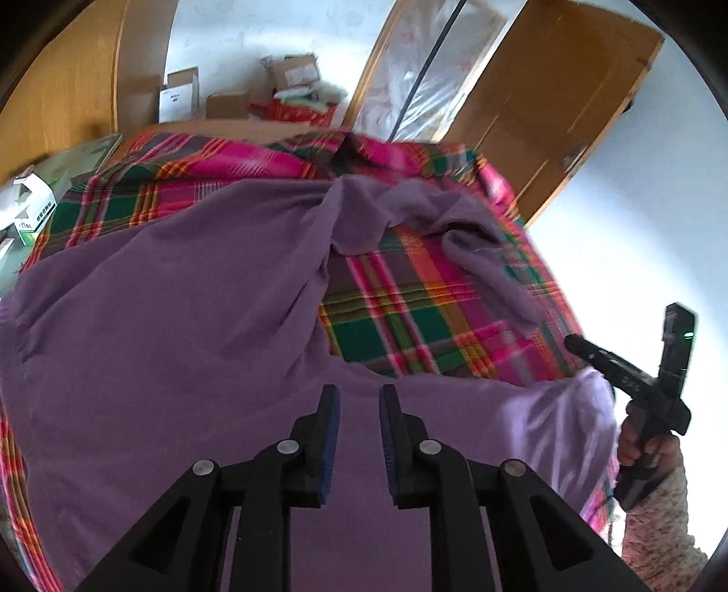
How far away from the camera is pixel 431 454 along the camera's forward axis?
7.4cm

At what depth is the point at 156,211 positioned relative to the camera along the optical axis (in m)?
0.210

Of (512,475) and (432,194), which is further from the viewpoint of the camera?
(432,194)

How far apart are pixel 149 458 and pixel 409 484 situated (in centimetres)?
15.4

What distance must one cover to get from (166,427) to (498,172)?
1.667 metres

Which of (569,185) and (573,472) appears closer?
(573,472)

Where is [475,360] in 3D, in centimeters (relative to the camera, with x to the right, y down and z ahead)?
(11.0, 3.9, 25.1)

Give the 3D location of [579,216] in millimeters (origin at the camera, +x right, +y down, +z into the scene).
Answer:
(1154, -546, 1059)

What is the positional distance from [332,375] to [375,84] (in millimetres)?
1781

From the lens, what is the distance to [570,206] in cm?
109.8

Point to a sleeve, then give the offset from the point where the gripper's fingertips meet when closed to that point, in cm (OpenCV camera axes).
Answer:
(492, 264), offset (14.8, -9.7, 15.7)

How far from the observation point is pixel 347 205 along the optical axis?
238mm

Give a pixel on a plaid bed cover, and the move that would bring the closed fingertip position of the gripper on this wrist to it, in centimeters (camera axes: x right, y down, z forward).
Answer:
[410, 310], offset (4.5, -4.3, 12.4)

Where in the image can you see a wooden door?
(569, 91)

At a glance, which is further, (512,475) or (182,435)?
(182,435)

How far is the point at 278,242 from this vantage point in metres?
0.225

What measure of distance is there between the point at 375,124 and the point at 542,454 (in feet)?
6.292

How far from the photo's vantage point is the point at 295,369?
0.176 meters

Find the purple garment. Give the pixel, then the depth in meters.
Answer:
[173, 328], 0.153 meters

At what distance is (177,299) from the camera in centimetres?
16.3

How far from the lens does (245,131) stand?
352mm
